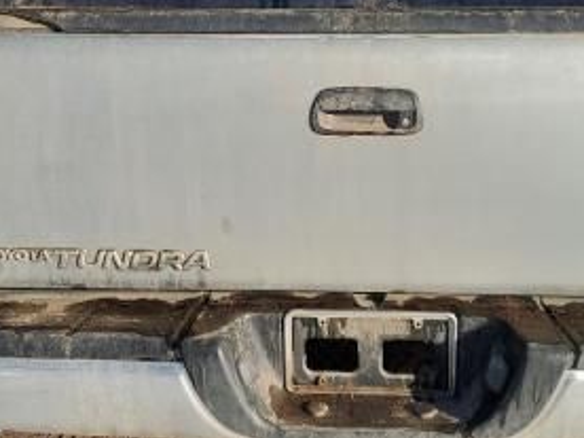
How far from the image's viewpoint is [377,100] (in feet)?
7.85

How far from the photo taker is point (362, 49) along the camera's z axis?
2389 mm

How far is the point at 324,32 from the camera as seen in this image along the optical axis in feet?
7.93

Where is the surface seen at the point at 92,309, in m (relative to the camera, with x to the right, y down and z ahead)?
(-0.50, 0.22, 2.61)

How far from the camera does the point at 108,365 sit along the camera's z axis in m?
2.47

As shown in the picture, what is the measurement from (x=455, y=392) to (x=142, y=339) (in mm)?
771

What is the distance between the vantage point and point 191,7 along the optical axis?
99.5 inches

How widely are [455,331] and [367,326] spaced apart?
0.70 ft

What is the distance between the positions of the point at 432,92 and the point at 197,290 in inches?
29.9

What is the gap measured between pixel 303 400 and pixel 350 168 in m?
0.60

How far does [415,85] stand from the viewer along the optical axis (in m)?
2.38

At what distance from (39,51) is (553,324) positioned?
138 cm

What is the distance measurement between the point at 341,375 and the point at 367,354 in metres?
0.09

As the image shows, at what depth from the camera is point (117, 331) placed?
8.20ft

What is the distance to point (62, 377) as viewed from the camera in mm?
2494

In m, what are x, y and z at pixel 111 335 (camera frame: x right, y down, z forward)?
(-0.43, 0.27, 2.49)

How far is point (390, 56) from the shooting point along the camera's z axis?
2.38 m

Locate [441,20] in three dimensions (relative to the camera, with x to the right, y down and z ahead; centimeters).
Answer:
(35, -47, 242)
